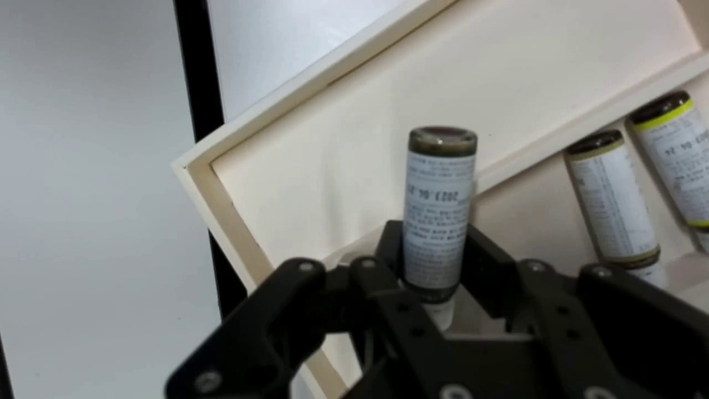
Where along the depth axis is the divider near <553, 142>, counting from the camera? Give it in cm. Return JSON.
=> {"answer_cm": 18.5}
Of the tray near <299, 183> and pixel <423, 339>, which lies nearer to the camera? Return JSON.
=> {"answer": "pixel <423, 339>"}
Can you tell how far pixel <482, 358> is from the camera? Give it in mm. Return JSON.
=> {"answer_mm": 90}
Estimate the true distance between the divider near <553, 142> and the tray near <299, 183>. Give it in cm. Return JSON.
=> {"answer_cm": 12.9}
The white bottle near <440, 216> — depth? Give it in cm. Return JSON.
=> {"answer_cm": 14.1}
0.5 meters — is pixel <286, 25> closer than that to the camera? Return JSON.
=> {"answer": true}
